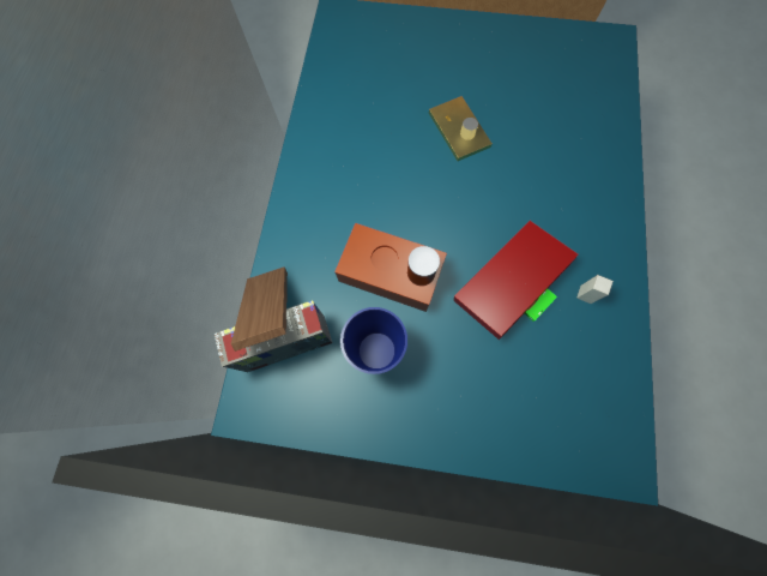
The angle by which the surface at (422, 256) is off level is 0°.
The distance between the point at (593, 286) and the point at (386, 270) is 298 mm.
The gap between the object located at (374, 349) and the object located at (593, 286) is 283 mm.
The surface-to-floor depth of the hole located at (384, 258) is 7 mm.
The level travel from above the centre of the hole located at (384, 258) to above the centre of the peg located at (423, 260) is 59 mm.
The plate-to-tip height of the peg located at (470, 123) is 26 mm.
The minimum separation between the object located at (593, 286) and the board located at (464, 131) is 281 mm.
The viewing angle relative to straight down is 16°.
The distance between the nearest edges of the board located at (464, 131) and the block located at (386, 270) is 188 mm.
